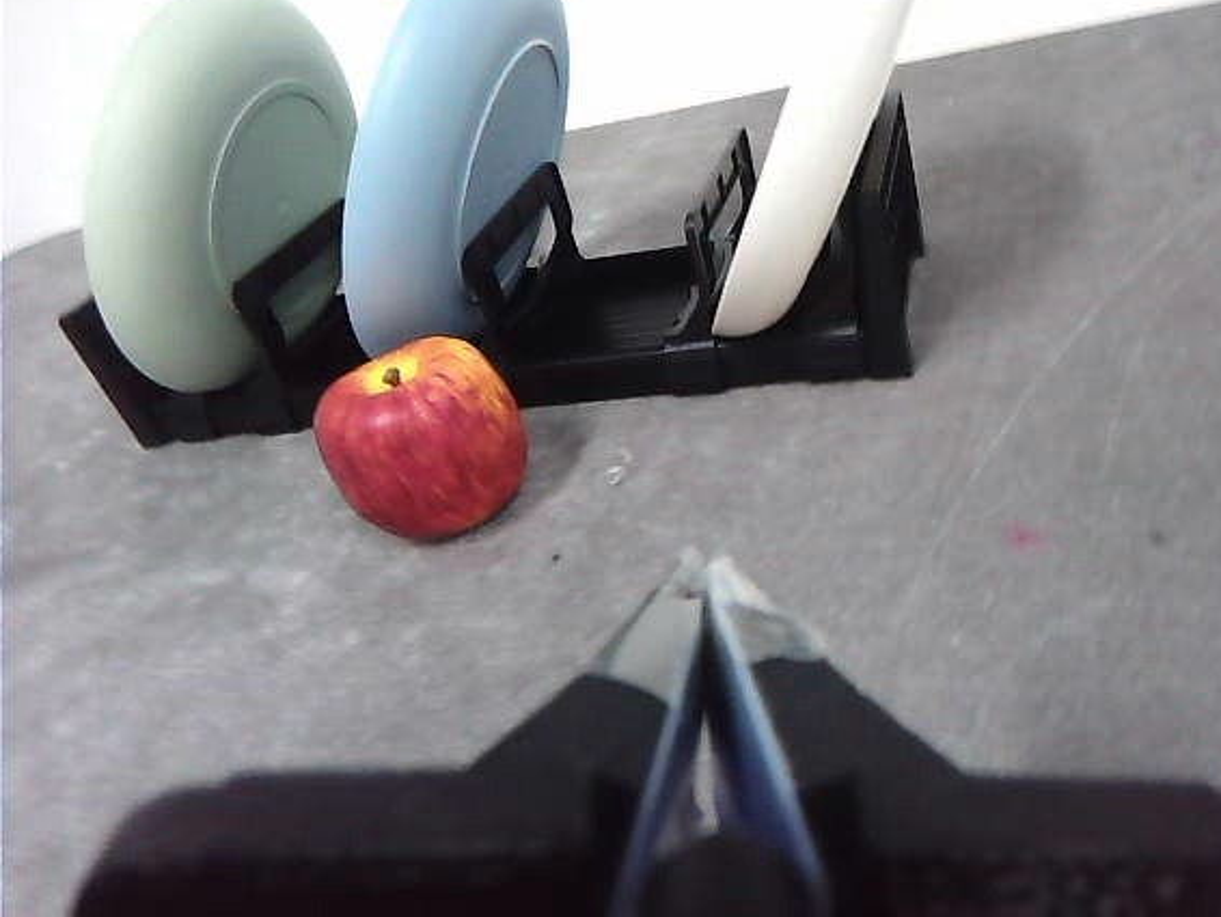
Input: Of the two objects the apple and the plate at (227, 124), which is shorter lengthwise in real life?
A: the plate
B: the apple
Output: B
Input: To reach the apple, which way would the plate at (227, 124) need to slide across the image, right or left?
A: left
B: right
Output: B
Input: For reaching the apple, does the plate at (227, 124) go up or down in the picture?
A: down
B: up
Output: A
